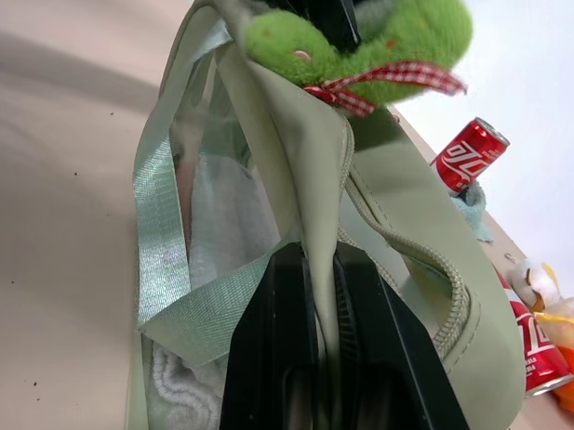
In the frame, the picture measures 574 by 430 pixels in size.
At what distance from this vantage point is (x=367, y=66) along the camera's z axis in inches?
4.62

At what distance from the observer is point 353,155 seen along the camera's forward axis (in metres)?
0.128

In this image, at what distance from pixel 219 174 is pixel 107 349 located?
0.367 feet

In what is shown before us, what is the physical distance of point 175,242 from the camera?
0.174m

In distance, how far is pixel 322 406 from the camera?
66 millimetres

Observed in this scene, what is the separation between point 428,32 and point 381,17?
1.7cm

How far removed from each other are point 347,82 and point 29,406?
17.6cm

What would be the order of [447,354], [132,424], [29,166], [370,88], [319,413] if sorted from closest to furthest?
[319,413], [447,354], [370,88], [132,424], [29,166]

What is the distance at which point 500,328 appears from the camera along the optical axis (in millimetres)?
90

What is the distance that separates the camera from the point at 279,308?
2.64 inches

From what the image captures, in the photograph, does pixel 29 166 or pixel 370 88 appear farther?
pixel 29 166

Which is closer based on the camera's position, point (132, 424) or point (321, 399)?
point (321, 399)

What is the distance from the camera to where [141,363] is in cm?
17.9

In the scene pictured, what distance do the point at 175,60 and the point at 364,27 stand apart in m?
0.117

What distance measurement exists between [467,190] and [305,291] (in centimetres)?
50.1

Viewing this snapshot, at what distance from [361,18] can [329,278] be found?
3.56 inches

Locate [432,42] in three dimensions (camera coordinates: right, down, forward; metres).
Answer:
(0.045, -0.054, 0.114)

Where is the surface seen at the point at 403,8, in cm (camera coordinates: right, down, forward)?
(3.7, -6.6, 11.7)

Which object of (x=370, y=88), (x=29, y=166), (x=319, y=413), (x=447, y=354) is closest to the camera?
(x=319, y=413)

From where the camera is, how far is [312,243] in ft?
0.275

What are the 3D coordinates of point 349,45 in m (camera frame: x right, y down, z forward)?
(0.020, -0.054, 0.117)

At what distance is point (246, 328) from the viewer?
6.6 centimetres

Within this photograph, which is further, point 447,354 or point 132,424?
point 132,424
